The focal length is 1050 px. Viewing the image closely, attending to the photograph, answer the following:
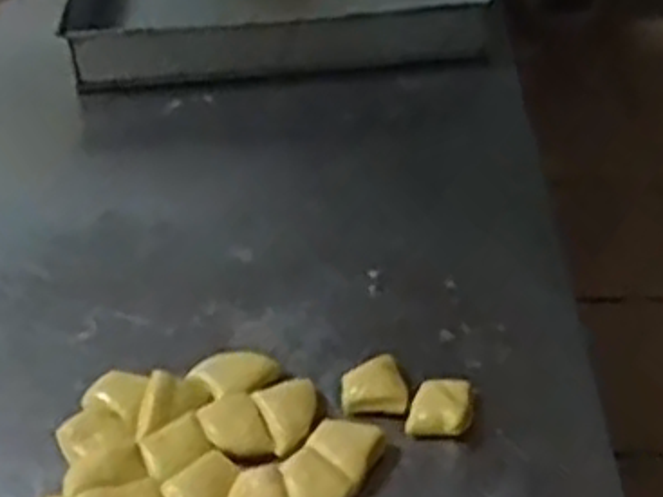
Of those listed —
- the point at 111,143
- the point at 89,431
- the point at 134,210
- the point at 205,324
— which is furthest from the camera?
the point at 111,143

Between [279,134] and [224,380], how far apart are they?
324mm

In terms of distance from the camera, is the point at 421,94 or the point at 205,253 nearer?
the point at 205,253

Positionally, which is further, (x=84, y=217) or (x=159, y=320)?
(x=84, y=217)

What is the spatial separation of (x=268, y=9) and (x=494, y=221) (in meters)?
0.489

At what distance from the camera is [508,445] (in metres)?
0.623

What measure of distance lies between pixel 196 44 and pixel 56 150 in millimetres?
160

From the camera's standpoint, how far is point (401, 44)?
3.261ft

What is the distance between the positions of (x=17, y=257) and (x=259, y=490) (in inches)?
12.20

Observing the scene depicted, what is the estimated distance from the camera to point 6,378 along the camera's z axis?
682 mm

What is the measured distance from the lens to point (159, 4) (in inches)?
48.60

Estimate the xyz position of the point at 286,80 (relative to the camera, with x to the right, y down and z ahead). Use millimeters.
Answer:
(-42, -156, 971)

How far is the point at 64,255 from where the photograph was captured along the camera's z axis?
2.587 ft

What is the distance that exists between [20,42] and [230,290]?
0.486 meters

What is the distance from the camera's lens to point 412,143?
0.887 m

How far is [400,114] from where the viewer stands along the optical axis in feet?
2.987

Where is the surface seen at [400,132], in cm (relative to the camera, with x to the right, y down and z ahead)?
(5.9, -9.9, 89.9)

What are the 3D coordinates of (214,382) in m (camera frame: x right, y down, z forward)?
(-0.073, 0.083, 0.662)

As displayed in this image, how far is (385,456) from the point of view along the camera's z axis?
2.031 feet

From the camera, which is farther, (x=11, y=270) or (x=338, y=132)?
(x=338, y=132)

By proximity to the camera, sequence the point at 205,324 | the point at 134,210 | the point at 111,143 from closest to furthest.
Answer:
the point at 205,324 → the point at 134,210 → the point at 111,143

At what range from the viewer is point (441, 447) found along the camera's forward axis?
2.045 feet

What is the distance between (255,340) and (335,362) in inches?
2.23
